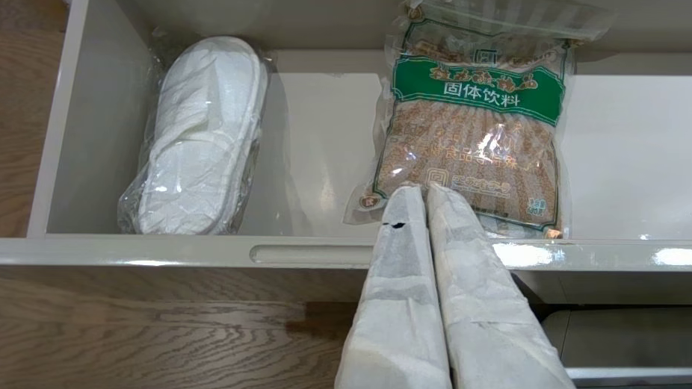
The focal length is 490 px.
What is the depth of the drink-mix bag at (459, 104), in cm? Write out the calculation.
Real size ≈ 19.0 cm
Endpoints: (388, 91), (558, 122)
Size in pixels = √((558 − 388)² + (122 − 91)²) = 173 px
Distance = focal length × real size ÷ size in pixels = 490 × 19.0 ÷ 173 = 53.8 cm
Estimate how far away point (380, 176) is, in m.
0.52
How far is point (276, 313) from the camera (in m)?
0.90
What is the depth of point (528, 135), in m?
0.52
